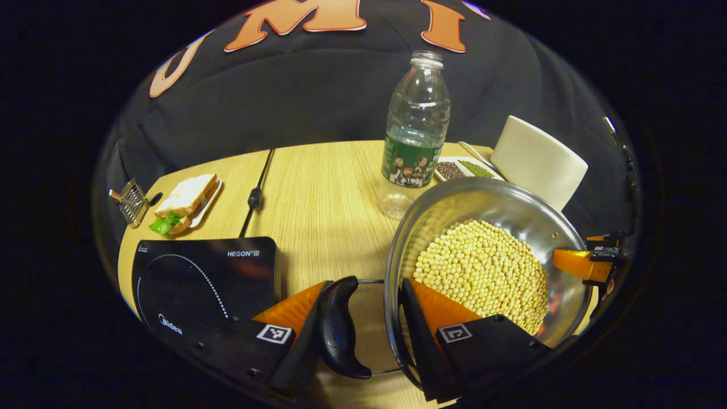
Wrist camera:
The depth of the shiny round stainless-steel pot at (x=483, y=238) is 19 centimetres.
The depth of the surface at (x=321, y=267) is 19 centimetres.
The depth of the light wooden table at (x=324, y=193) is 29 centimetres.
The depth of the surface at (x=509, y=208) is 18 centimetres.
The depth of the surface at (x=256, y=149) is 42 centimetres.
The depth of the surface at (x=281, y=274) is 18 centimetres.
